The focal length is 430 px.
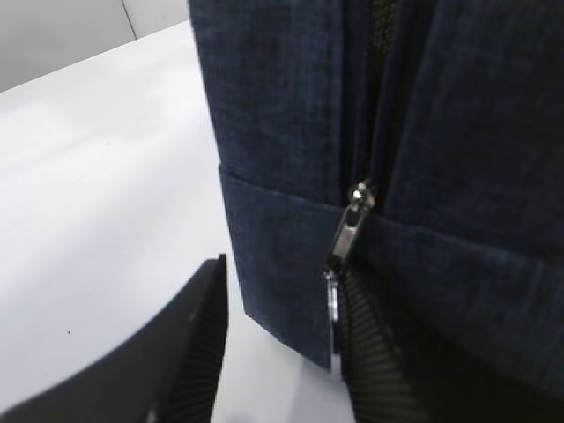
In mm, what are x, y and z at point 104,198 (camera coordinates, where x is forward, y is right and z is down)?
(312, -129, 2)

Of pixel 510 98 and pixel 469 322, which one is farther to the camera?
pixel 469 322

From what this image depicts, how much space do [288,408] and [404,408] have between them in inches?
4.25

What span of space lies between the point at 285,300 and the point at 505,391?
0.09 metres

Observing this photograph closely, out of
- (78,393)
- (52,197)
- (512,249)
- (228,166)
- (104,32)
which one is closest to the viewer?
(78,393)

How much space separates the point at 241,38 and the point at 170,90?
0.41 metres

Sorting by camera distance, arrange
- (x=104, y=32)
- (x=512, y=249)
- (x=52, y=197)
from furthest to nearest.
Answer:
(x=104, y=32), (x=52, y=197), (x=512, y=249)

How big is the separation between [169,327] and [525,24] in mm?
77

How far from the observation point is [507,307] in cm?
9.9

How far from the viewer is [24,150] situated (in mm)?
424

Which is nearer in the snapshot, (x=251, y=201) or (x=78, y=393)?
(x=78, y=393)

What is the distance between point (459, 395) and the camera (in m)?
0.06

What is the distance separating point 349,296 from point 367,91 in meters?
0.05

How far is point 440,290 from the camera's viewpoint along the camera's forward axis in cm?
10.5

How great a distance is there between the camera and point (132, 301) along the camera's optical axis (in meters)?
0.22

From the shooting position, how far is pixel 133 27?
821 mm

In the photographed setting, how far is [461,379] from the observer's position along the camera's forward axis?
0.07 metres

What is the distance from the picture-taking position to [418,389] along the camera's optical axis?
0.06 m

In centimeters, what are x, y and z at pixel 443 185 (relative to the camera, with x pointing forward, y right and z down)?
(8.7, 3.2, -0.2)

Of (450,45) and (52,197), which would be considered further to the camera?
(52,197)

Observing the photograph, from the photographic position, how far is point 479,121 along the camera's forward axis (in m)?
0.07

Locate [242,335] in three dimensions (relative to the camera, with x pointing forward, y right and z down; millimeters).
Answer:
(191, -18, 62)

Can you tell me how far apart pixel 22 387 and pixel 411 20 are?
215 millimetres
